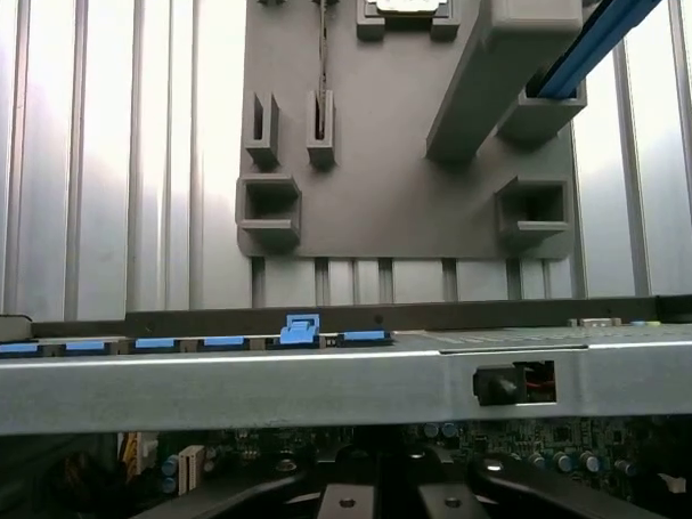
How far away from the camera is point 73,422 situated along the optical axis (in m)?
0.108

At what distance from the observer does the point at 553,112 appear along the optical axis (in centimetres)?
25.4

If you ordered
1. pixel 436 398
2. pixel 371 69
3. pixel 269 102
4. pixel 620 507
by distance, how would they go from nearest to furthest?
pixel 620 507, pixel 436 398, pixel 269 102, pixel 371 69

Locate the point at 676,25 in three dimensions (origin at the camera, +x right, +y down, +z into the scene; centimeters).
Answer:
(22.2, -15.7, 29.9)

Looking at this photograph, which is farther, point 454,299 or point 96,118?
point 96,118

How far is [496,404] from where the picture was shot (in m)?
0.106

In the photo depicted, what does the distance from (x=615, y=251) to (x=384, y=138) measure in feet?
0.531

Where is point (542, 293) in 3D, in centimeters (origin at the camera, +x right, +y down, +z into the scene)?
(12.1, 2.1, 27.5)

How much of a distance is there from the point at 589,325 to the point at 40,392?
0.821ft

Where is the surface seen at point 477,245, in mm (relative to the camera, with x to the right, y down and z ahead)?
(82, -8, 280)

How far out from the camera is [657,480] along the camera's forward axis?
0.764 feet

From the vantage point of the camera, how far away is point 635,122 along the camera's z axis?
290mm

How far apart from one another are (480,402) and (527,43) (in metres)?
0.134

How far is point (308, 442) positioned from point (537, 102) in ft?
0.751

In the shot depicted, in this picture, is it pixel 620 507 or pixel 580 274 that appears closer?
pixel 620 507

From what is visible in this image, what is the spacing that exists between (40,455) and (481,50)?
24.7cm

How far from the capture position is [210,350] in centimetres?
12.6

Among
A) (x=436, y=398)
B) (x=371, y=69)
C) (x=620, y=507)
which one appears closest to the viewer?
(x=620, y=507)

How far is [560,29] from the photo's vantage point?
15.8 centimetres

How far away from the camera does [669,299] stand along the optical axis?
24.7 centimetres

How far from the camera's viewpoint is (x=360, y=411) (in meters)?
0.106

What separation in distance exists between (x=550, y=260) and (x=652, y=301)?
0.061m
